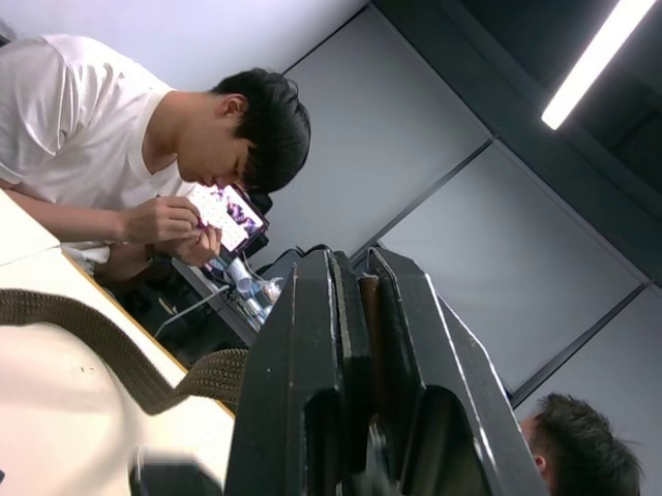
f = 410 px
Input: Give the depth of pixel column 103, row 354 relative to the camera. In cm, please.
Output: Somewhere near 40 cm.
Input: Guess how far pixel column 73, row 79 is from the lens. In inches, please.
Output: Roughly 26 in.
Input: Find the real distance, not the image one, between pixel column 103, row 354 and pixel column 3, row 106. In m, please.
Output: I get 0.50 m.
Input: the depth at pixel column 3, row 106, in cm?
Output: Around 63 cm.
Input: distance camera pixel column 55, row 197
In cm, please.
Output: Approximately 75 cm.
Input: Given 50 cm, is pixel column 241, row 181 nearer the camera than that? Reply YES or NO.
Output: NO
